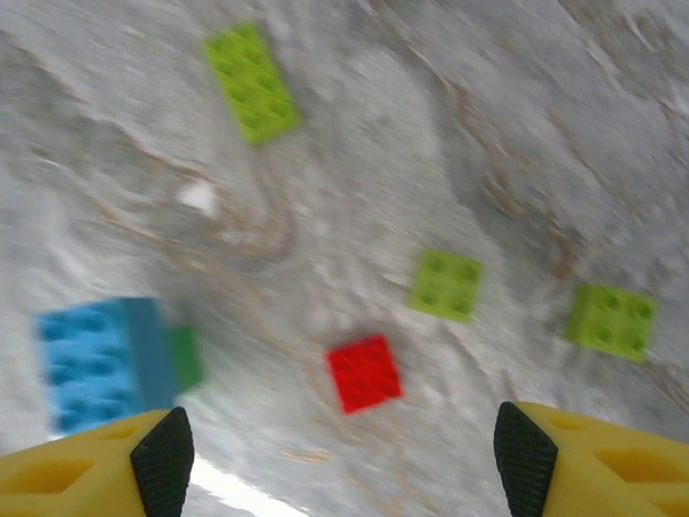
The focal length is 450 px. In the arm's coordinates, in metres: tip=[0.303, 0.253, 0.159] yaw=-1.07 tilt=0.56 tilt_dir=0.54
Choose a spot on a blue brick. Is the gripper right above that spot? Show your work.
Blue brick: pixel (103, 349)
Where the gripper would land: (345, 362)
Error right in the image ≈ -0.087 m
Error up in the image ≈ 0.011 m
Image right, in the arm's axes = (cos(yaw), sin(yaw)) = (cos(-1.07), sin(-1.07)) = (0.480, -0.877)
Image up, in the arm's axes = (-sin(yaw), cos(yaw)) = (0.877, 0.480)
Move = error right · image right + error up · image up = -0.087 · (0.480, -0.877) + 0.011 · (0.877, 0.480) = (-0.032, 0.082) m
Goal = tip + move = (0.303, 0.253) + (-0.032, 0.082) = (0.271, 0.335) m
Distance to move = √((-0.032)² + 0.082²) = 0.088 m
Lined up (within 0.02 m)? 0.088 ≥ 0.02, so no
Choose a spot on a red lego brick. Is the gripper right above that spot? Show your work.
Red lego brick: pixel (364, 372)
Where the gripper would land: (345, 362)
Error right in the image ≈ 0.009 m
Error up in the image ≈ -0.005 m
Image right, in the arm's axes = (cos(yaw), sin(yaw)) = (cos(-1.07), sin(-1.07)) = (0.480, -0.877)
Image up, in the arm's axes = (-sin(yaw), cos(yaw)) = (0.877, 0.480)
Move = error right · image right + error up · image up = 0.009 · (0.480, -0.877) + (-0.005) · (0.877, 0.480) = (0.000, -0.010) m
Goal = tip + move = (0.303, 0.253) + (0.000, -0.010) = (0.303, 0.243) m
Distance to move = √(0.000² + (-0.010)²) = 0.010 m
Lined up (within 0.02 m)? 0.010 < 0.02, so yes
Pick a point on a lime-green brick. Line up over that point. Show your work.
Lime-green brick: pixel (237, 53)
Where the gripper would land: (345, 362)
Error right in the image ≈ -0.055 m
Error up in the image ≈ 0.164 m
Image right, in the arm's axes = (cos(yaw), sin(yaw)) = (cos(-1.07), sin(-1.07)) = (0.480, -0.877)
Image up, in the arm's axes = (-sin(yaw), cos(yaw)) = (0.877, 0.480)
Move = error right · image right + error up · image up = -0.055 · (0.480, -0.877) + 0.164 · (0.877, 0.480) = (0.117, 0.127) m
Goal = tip + move = (0.303, 0.253) + (0.117, 0.127) = (0.420, 0.380) m
Distance to move = √(0.117² + 0.127²) = 0.173 m
Lined up to begin with (within 0.02 m)? 0.173 ≥ 0.02, so no
